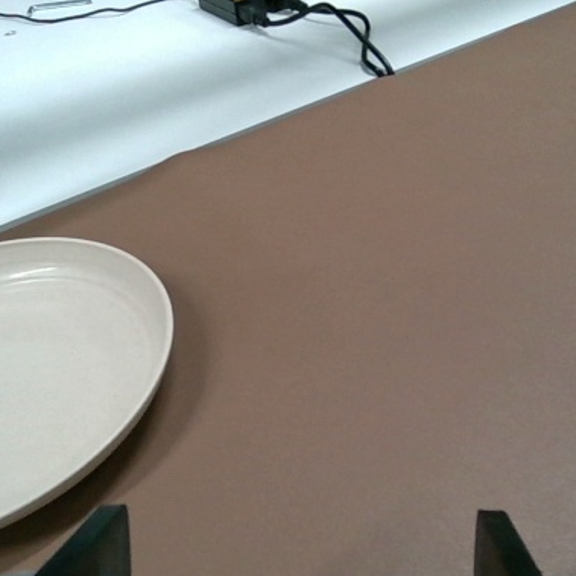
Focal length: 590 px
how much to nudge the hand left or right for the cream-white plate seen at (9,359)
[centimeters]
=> 16.9 cm to the left to line up with the cream-white plate seen at (9,359).
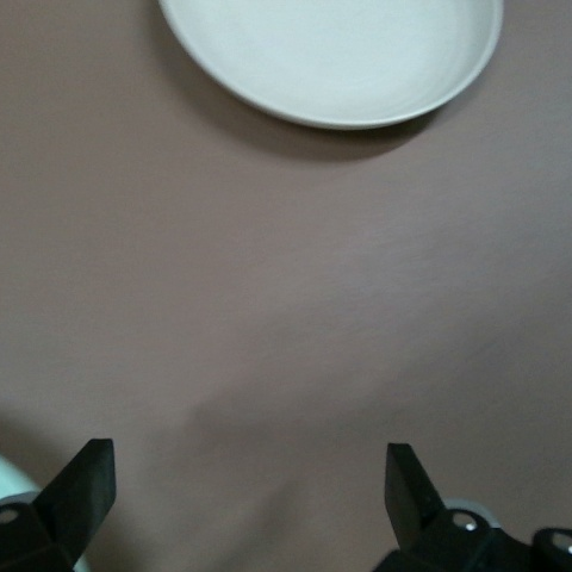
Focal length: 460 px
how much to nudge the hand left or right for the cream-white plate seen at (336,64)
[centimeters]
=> 4.4 cm to the right to line up with the cream-white plate seen at (336,64).
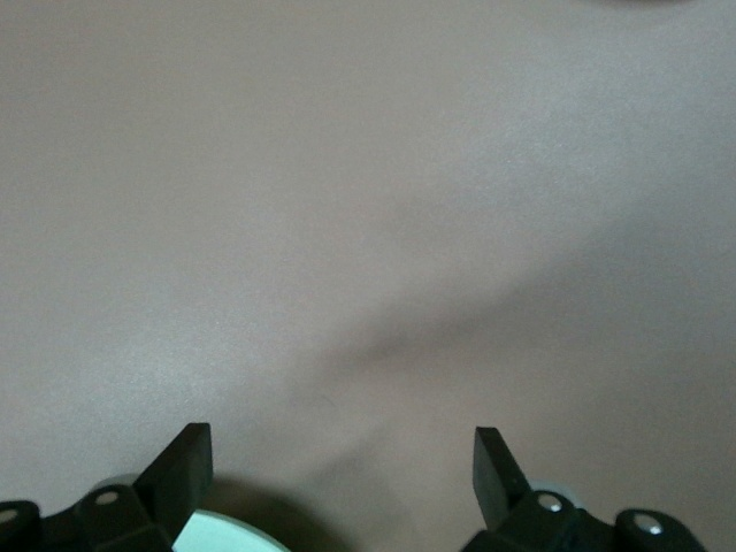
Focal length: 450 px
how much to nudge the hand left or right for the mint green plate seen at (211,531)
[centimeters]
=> 7.5 cm to the left to line up with the mint green plate seen at (211,531).
